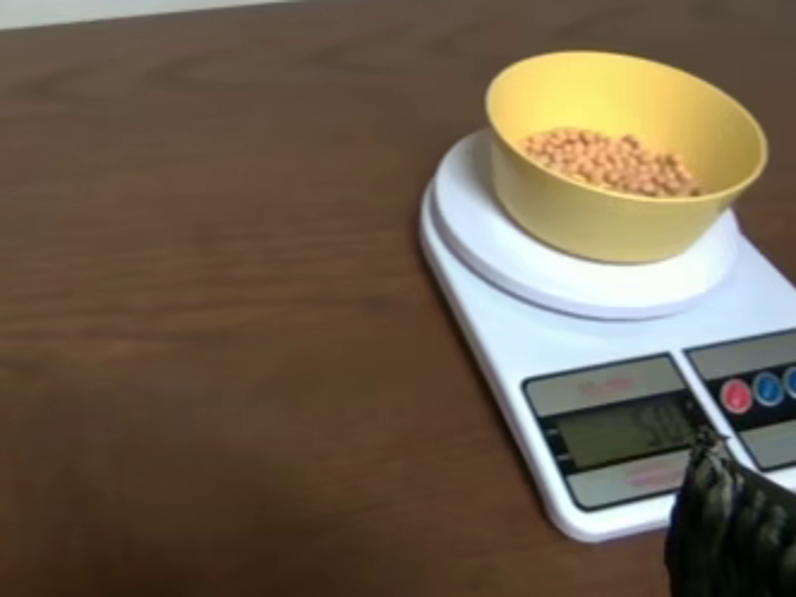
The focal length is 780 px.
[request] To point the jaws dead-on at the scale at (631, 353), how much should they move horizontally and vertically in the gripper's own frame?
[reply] Move the gripper 134 mm right and 115 mm down.
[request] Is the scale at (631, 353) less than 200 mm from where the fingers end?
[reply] no
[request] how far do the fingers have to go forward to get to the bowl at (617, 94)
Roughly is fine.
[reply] The bowl at (617, 94): 306 mm.
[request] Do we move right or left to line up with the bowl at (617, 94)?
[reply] I'd say right.
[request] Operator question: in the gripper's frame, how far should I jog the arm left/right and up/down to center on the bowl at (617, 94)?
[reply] In the gripper's own frame, pointing the fingers straight at the bowl at (617, 94) calls for a shift of 155 mm right and 39 mm down.
